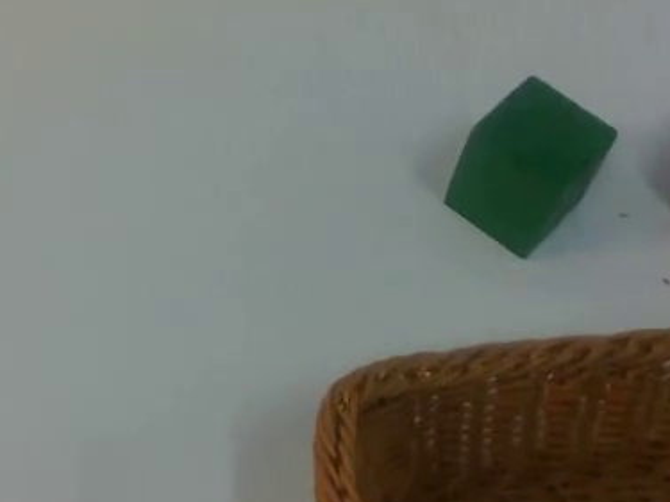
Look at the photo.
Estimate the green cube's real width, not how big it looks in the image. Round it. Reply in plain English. From the image, the width of the green cube is estimated at 6 cm.
